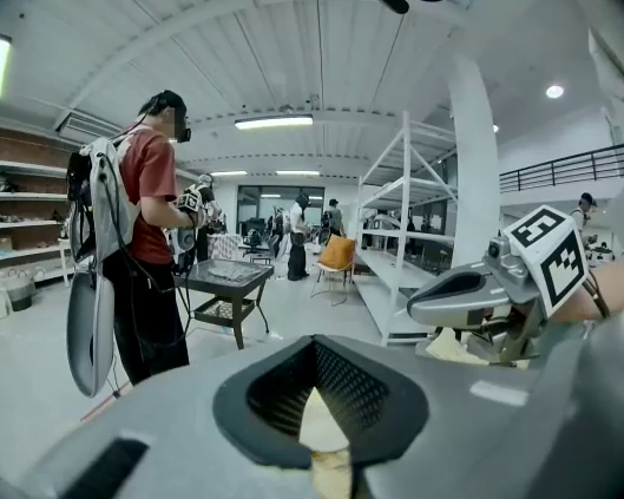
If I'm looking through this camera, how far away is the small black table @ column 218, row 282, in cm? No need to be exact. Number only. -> 95
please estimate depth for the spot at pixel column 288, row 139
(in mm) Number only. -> 3567
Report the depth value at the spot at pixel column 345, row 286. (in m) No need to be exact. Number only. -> 3.21
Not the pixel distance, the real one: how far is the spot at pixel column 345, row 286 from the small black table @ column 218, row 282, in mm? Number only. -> 2581
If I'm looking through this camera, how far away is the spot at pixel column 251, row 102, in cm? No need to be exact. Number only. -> 223
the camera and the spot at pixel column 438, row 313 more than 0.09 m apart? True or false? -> true
